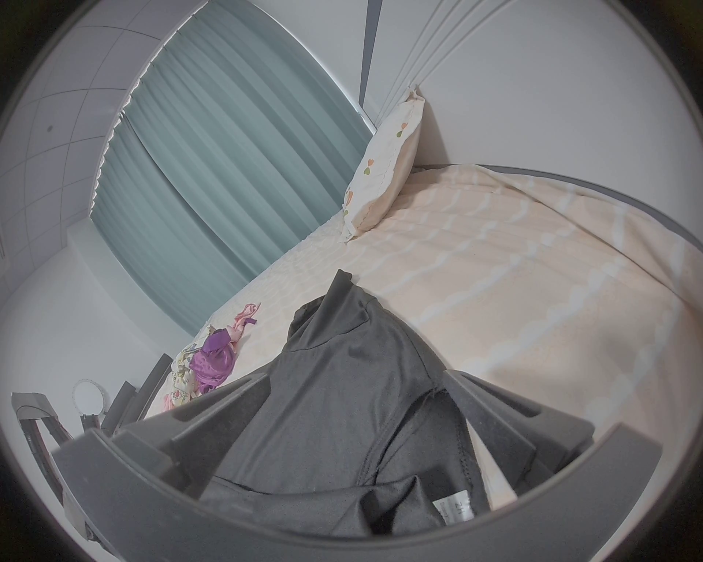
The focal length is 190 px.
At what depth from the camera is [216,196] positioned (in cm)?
129.7

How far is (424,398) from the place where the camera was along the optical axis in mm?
120

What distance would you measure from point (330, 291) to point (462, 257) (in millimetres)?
202

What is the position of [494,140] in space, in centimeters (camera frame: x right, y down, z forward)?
(24.1, -23.4, 22.1)

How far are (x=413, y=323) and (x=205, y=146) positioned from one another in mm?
1866

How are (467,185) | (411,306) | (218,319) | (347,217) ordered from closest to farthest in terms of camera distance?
1. (411,306)
2. (467,185)
3. (347,217)
4. (218,319)

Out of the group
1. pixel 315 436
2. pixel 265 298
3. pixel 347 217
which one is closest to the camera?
pixel 315 436

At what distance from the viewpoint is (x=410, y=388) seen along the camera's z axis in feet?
0.42

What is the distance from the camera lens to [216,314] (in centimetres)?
139.4

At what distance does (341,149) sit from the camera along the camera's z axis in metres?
1.22

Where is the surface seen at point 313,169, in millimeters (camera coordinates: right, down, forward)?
(-271, -828, 1274)

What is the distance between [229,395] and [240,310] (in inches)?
36.82

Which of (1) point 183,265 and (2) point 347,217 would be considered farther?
(1) point 183,265

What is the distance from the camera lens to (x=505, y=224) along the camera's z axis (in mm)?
200

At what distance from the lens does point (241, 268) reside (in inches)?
64.44

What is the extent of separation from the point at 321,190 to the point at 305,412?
144.8 centimetres

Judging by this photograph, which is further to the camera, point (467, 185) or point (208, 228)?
point (208, 228)

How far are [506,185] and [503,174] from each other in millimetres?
35

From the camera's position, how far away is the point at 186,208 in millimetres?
1299

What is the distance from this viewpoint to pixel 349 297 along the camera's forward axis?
295 mm

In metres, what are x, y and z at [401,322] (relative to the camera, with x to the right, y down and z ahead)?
(0.053, 0.043, 0.191)

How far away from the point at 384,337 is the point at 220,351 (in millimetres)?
451

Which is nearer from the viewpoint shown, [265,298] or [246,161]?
[265,298]
